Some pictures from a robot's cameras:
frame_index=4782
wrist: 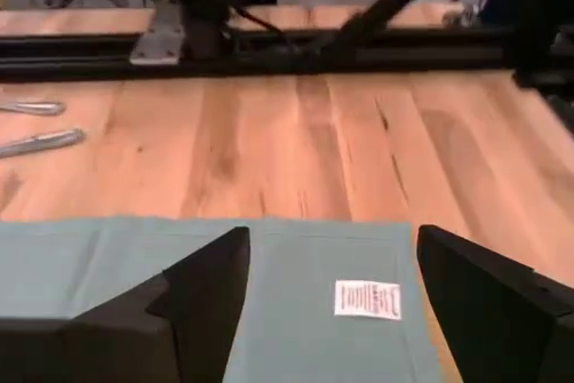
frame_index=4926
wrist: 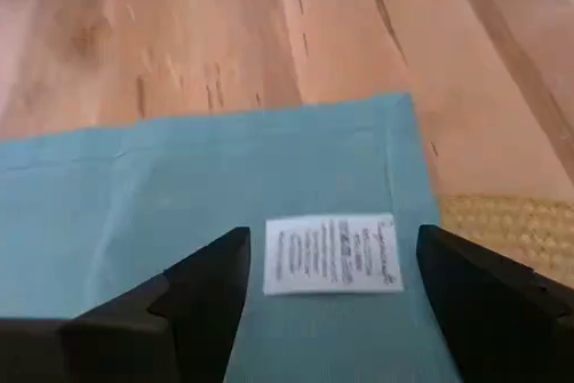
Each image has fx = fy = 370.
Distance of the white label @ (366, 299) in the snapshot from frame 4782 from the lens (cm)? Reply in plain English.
It's 24.3 cm away.
